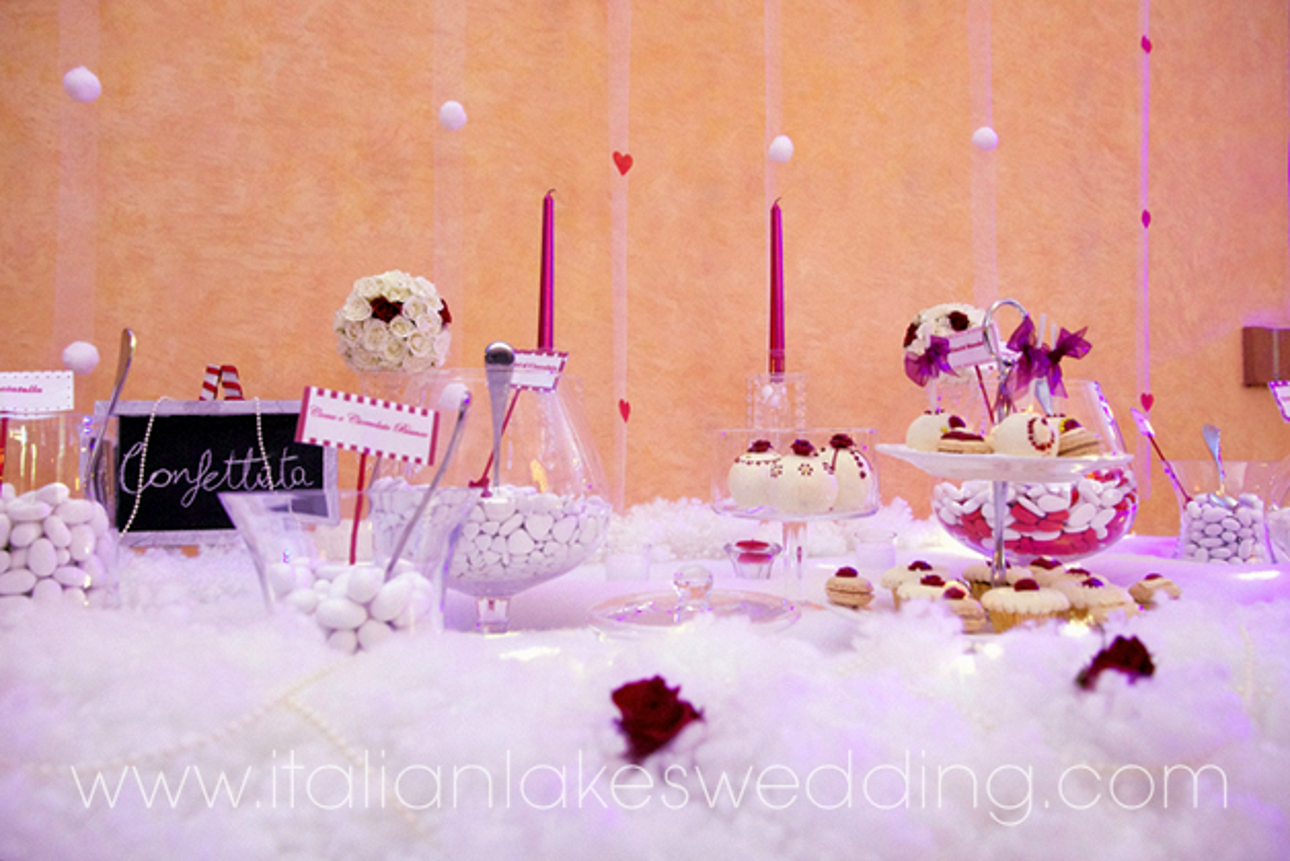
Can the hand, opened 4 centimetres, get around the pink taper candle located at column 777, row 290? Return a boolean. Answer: true
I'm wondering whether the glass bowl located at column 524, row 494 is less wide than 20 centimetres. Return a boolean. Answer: false
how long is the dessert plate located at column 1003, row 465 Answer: ~25.2 centimetres
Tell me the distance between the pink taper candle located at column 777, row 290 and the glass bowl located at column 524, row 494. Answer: ~66.6 centimetres
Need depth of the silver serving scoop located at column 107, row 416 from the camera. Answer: ~93.5 centimetres
